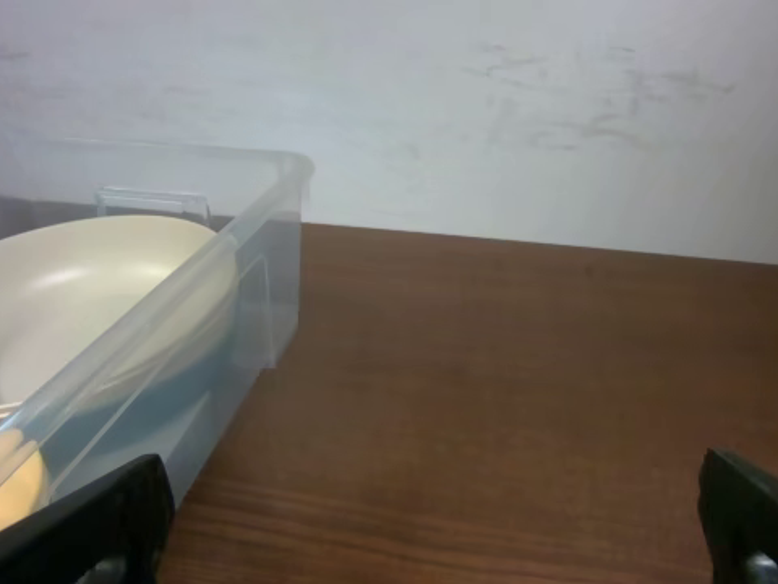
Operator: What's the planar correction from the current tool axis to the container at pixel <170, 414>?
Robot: 13.9 cm to the left, then 11.0 cm down.
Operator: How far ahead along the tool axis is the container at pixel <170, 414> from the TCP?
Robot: About 16.0 cm.
